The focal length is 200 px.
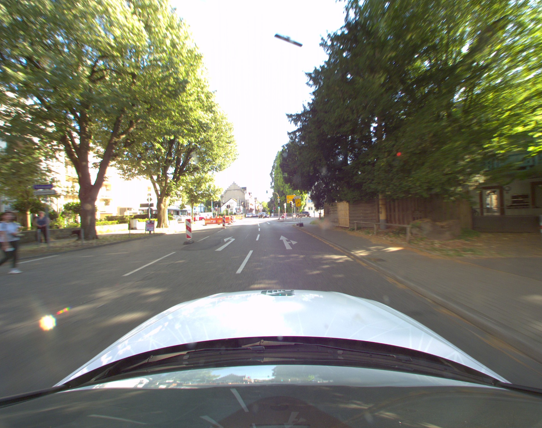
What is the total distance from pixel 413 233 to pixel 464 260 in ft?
13.3

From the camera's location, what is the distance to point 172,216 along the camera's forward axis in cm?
3339

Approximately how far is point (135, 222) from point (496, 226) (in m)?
27.2

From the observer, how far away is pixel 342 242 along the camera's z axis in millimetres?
8545

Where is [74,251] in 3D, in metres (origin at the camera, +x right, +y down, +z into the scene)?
(-8.79, 1.64, 9.29)

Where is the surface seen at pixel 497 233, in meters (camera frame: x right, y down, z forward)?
(8.93, 0.77, 7.82)

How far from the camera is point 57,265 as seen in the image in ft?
21.1

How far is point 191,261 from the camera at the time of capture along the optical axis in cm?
628

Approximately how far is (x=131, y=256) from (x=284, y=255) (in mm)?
5469

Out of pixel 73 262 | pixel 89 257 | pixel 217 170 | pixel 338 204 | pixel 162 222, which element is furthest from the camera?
pixel 217 170

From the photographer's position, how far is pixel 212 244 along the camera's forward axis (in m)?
9.26

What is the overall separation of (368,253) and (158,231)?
17.1 m

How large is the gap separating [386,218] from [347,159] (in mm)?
3989

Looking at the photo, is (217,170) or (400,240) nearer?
(400,240)

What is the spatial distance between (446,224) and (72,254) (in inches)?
577

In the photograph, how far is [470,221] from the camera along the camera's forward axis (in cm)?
896

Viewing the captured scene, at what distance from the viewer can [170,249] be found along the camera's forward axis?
8622 mm

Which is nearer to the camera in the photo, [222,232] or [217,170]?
[222,232]

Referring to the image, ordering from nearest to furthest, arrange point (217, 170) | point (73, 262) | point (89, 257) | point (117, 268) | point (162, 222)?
point (117, 268), point (73, 262), point (89, 257), point (162, 222), point (217, 170)

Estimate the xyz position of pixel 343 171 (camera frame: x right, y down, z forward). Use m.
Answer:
(4.93, -2.82, 13.66)

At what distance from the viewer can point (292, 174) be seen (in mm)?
19721

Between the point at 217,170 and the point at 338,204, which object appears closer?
the point at 338,204

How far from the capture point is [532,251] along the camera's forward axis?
5176 mm
